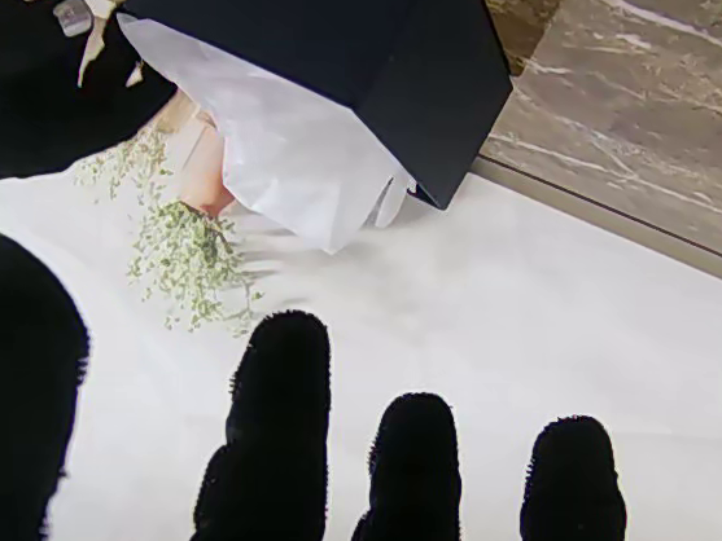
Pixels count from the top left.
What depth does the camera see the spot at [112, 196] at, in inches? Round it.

33 in

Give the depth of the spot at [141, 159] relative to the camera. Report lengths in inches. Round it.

33 in

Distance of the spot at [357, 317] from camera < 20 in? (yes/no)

No

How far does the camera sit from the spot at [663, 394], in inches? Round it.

21 in

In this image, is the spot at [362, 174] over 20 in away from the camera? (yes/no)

No

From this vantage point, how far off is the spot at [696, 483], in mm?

517 mm

